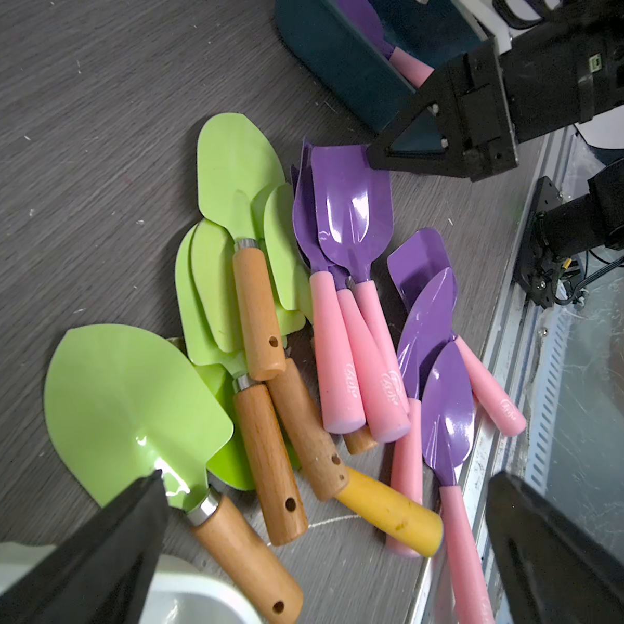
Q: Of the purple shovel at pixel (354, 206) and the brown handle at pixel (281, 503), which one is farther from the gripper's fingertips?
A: the purple shovel
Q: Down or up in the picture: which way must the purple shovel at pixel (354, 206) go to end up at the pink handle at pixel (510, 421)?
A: down
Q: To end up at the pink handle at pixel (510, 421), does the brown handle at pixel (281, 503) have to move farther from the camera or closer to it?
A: farther
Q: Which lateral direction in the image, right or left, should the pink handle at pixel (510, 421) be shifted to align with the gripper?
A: left
